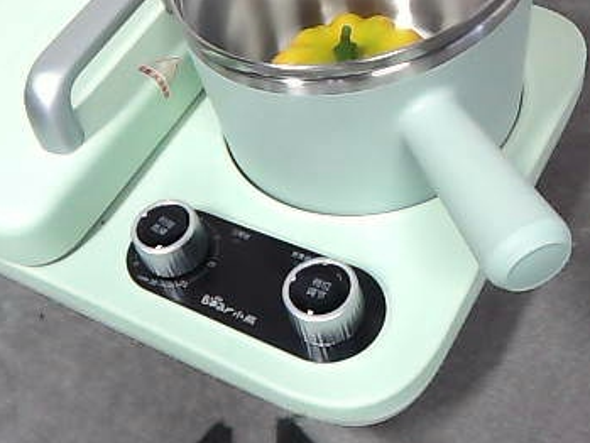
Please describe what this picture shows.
A pale green kitchen appliance with a black control panel stands on a grey surface, with a matching pot holding a yellow pepper-like item resting on it.
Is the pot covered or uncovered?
Uncovered
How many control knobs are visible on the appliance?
Two knobs
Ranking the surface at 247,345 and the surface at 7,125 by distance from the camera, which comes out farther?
The surface at 7,125.
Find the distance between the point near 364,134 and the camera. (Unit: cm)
Around 31.6cm.
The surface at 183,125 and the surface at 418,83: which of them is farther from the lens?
The surface at 183,125.
